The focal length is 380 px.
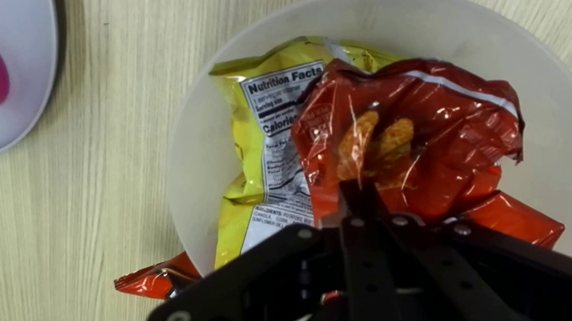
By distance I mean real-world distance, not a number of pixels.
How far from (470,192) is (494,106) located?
0.03m

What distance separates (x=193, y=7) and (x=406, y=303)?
0.730 ft

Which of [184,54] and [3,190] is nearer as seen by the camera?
[184,54]

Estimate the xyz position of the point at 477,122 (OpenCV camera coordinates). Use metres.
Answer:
(0.073, -0.015, 0.146)

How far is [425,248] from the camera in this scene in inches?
4.14

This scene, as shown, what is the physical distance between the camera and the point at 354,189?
0.15 metres

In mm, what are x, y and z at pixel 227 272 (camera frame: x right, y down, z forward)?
(-16, 30, 103)

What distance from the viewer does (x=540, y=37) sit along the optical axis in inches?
8.34

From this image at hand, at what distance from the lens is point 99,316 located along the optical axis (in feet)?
1.29

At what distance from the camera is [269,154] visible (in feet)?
0.64

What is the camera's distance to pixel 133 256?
0.35m

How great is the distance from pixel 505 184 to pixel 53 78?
31.1 cm

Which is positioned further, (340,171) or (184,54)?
(184,54)

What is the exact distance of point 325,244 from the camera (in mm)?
124

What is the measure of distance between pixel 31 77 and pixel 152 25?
10.8 centimetres

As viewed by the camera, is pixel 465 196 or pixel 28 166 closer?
pixel 465 196

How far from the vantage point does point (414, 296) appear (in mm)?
96
